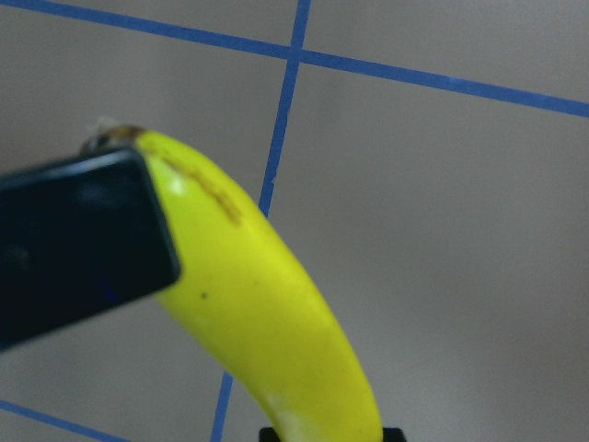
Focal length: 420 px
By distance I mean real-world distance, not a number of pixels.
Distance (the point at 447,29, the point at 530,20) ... 5.9 cm
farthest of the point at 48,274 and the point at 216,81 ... the point at 216,81
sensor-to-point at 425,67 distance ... 33.0 cm
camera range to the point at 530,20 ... 31.3 cm
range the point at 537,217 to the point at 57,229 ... 34.7 cm
